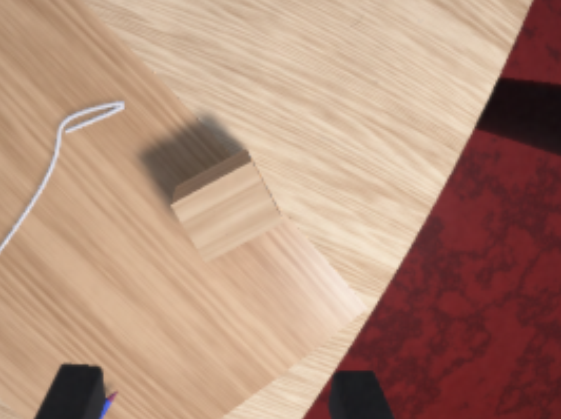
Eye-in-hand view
Question: is the block at (226, 207) closer than 16 inches to the camera
Answer: Yep

Question: As seen in the photo, which lies farther from the camera: point (380, 342) or point (277, 158)? Answer in a sentence.
Answer: Out of point (380, 342) and point (277, 158), the one further from the camera is point (380, 342).

Question: Is point (317, 251) at less than 7 inches from the camera?
Answer: Nope

